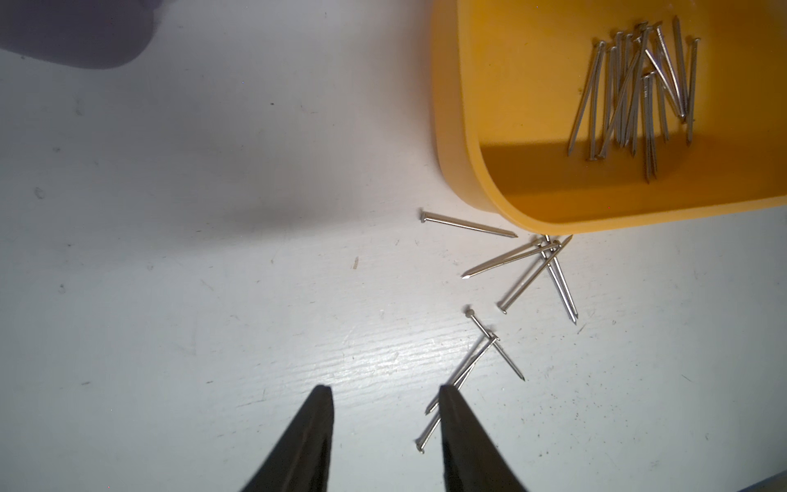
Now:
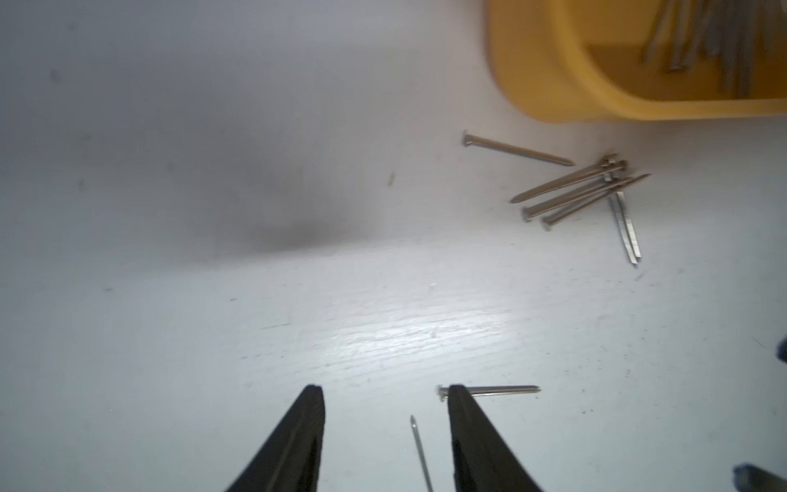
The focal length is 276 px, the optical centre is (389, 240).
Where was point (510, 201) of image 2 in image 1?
[462, 274]
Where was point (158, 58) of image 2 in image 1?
[142, 171]
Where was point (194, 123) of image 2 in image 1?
[175, 224]
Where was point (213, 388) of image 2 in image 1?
[190, 464]
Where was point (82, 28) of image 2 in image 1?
[71, 149]
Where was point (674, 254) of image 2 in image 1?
[607, 309]
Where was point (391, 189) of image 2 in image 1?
[357, 270]
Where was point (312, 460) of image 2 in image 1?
on the gripper
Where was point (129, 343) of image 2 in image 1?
[107, 428]
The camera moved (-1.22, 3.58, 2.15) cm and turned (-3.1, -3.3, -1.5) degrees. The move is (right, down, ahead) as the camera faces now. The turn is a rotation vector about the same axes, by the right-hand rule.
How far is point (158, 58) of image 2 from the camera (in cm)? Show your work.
In image 1: (142, 171)
Lens distortion: small, but non-square pixels can throw off triangulation
Estimated depth ≈ 13.4 cm
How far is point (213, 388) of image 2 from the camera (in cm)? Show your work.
In image 1: (190, 464)
Lens distortion: small, but non-square pixels can throw off triangulation
Estimated depth ≈ 16.3 cm
